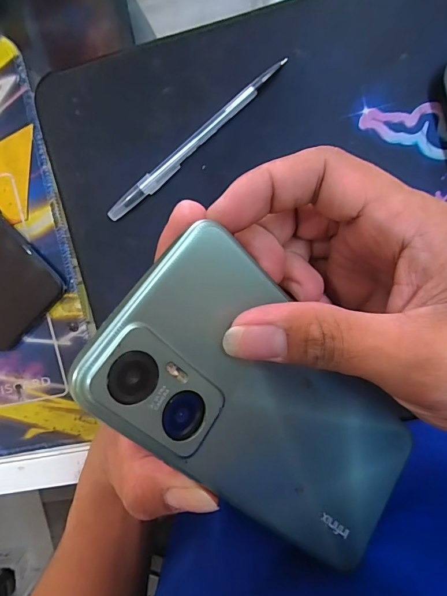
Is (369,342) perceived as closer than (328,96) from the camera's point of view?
Yes

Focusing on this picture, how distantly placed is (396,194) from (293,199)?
0.115ft

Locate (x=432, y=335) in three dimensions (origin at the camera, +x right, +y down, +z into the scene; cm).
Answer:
(6.4, 1.2, 11.7)

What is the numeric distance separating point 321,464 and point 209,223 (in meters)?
0.12

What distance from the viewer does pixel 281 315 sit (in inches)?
5.20

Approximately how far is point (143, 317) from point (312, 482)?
10.7 cm

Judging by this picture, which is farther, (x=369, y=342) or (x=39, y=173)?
(x=39, y=173)

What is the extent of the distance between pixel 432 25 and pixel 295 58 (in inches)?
3.36

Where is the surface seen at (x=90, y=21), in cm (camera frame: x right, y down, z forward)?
(-16.7, -34.8, 47.8)

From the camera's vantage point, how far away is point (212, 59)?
0.26m

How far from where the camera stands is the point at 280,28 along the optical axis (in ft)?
0.81

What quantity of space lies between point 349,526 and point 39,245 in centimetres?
26.0

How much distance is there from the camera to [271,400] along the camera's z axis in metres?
0.15

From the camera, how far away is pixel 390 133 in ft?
0.82

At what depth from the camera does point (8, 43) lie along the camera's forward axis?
0.26 meters

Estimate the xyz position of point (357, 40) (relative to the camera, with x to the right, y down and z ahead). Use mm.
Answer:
(85, -164, 242)

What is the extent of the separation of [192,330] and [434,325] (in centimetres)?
7.8

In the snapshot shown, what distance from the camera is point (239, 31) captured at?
0.25 m

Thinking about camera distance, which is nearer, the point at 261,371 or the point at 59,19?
the point at 261,371

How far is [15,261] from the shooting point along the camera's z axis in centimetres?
27.2

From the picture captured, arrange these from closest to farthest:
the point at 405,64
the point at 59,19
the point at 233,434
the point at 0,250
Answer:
the point at 233,434
the point at 405,64
the point at 0,250
the point at 59,19

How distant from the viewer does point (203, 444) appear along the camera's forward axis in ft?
0.45

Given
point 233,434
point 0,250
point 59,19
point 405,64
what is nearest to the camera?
point 233,434
